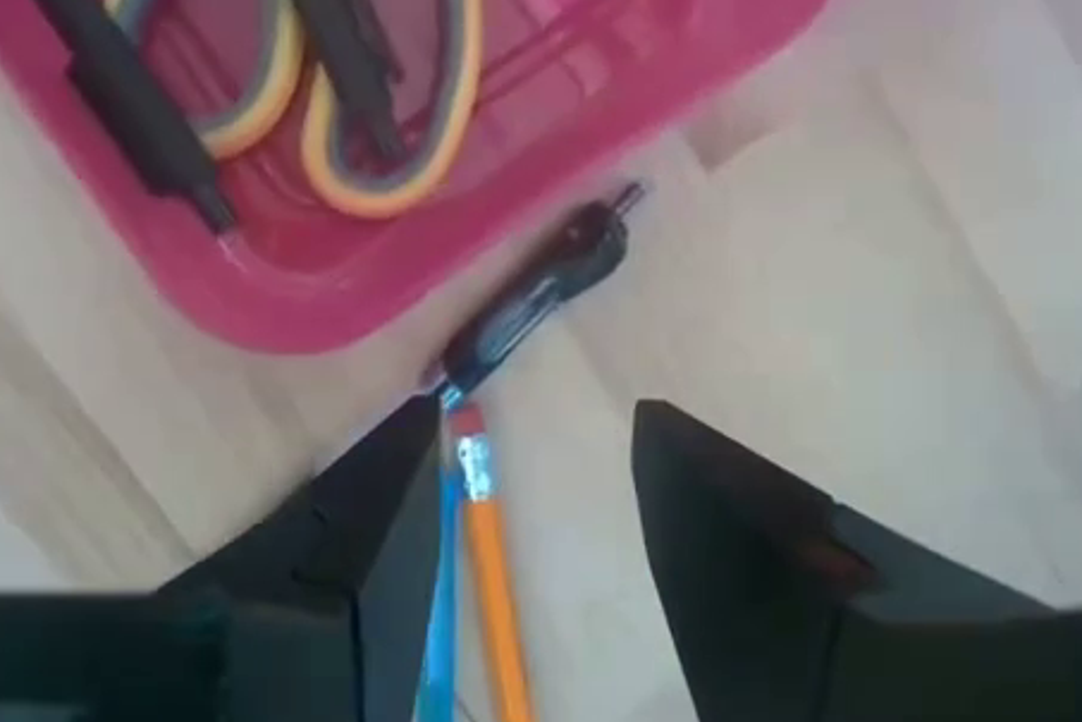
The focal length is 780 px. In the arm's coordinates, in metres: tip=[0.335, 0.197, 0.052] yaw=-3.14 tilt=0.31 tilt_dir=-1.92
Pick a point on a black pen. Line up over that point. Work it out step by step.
Black pen: at (524, 309)
Going straight down, the gripper lands at: (481, 370)
Error right in the picture ≈ 0.009 m
Error up in the picture ≈ 0.013 m
Picture right, in the arm's axes = (cos(yaw), sin(yaw)) = (cos(-3.14), sin(-3.14)) = (-1.000, -0.002)
Picture up, in the arm's axes = (-sin(yaw), cos(yaw)) = (0.002, -1.000)
Move = error right × picture right + error up × picture up = 0.009 × (-1.000, -0.002) + 0.013 × (0.002, -1.000) = (-0.009, -0.013) m
Target = tip + move = (0.335, 0.197) + (-0.009, -0.013) = (0.326, 0.184) m
Distance to move = √((-0.009)² + (-0.013)²) = 0.016 m
Lined up before moving (within 0.02 m)? 0.016 < 0.02, so yes
